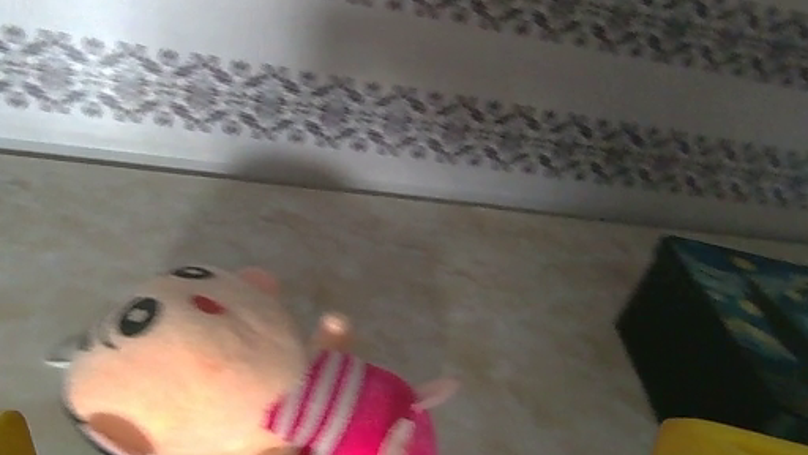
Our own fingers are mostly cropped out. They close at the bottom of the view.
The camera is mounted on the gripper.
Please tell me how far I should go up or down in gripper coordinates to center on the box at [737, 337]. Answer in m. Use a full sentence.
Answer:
In gripper coordinates, the vertical correction needed to align with the box at [737, 337] is 0.154 m down.
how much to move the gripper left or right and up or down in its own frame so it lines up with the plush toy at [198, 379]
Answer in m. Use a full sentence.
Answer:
Aligning the claw with the plush toy at [198, 379] in gripper coordinates takes 0.061 m left and 0.105 m down.
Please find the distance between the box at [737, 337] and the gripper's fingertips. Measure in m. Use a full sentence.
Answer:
From the fingertips, the distance to the box at [737, 337] comes to 0.368 m.
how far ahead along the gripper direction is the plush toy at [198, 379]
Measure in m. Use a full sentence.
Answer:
Only counting the approach direction, the plush toy at [198, 379] is forward of the fingertip plane by 0.138 m.
